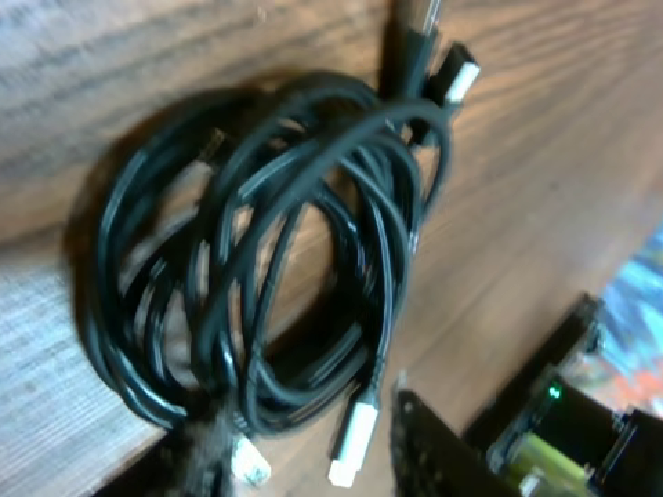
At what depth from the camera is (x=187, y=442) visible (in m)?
0.066

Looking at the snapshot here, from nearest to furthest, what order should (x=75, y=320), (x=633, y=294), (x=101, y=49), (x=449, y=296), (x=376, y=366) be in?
(x=101, y=49) → (x=75, y=320) → (x=376, y=366) → (x=449, y=296) → (x=633, y=294)

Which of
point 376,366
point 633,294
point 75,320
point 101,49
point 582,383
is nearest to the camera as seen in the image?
point 101,49

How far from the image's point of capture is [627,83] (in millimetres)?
301

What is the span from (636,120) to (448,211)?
0.823 ft

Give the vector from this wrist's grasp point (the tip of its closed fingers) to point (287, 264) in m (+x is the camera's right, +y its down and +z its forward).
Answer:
(-0.011, -0.029, 0.049)

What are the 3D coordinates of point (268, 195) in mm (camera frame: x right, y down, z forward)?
(-14, -12, 97)

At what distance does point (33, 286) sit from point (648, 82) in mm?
401

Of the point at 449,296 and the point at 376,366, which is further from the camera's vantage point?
the point at 449,296

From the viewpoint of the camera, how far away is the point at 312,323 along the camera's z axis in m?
0.168

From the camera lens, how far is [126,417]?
0.126 m

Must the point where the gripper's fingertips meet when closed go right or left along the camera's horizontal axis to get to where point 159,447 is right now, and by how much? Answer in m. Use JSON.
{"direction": "left", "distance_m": 0.022}

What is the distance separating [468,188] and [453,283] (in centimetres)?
6.0

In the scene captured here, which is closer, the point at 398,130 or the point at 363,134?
the point at 363,134

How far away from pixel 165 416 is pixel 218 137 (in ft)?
0.241

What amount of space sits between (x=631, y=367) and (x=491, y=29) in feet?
3.709

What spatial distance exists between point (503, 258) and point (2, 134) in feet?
0.873

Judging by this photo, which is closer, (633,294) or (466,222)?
(466,222)

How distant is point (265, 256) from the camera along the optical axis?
12.9 centimetres

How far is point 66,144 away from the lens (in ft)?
0.280

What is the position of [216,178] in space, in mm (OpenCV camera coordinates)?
(-24, -15, 94)

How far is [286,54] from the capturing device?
4.35 inches

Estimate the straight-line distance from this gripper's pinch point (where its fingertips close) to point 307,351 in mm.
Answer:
65

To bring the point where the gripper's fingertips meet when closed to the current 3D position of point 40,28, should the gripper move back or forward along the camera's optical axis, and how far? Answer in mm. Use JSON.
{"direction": "back", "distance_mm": 21}

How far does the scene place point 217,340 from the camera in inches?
3.93

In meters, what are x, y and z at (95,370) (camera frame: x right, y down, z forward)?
(-0.059, 0.031, 0.111)

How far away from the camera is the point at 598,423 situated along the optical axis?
390 millimetres
